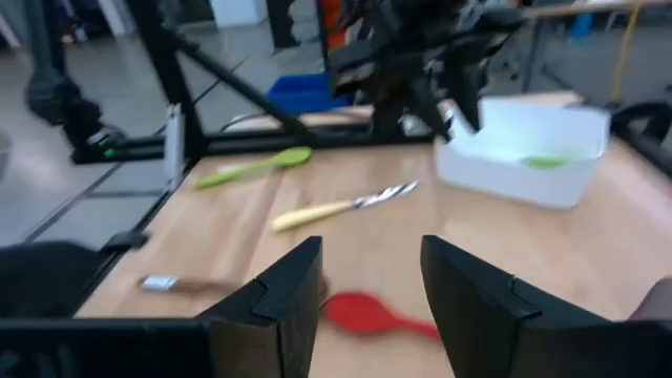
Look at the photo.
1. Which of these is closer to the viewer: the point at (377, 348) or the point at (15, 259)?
the point at (377, 348)
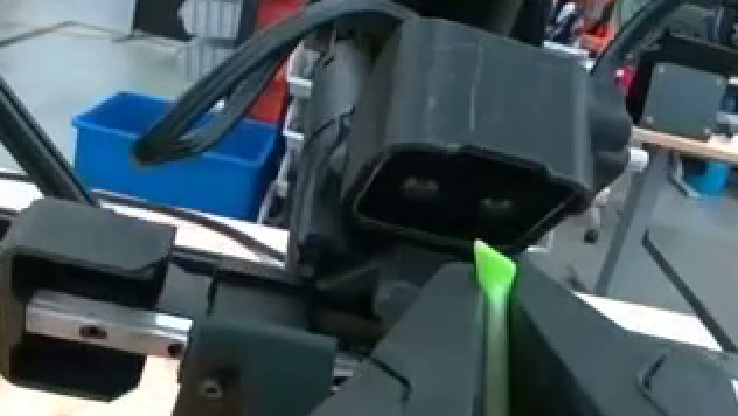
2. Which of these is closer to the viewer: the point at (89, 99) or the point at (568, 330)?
the point at (568, 330)
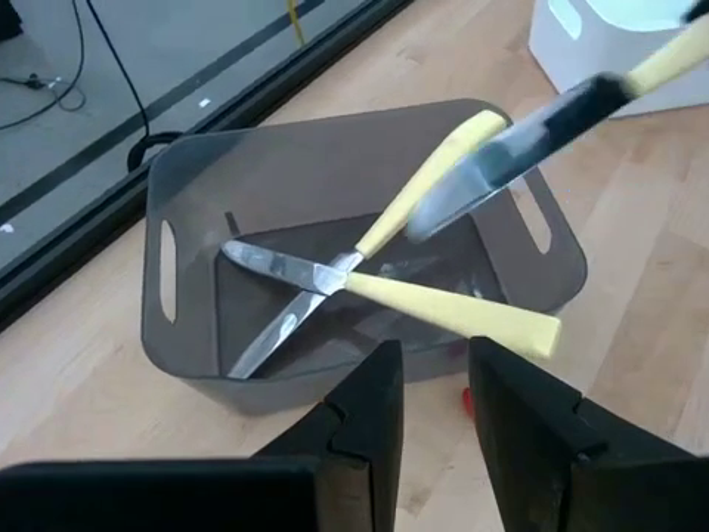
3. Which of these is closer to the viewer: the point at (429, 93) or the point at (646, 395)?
the point at (646, 395)
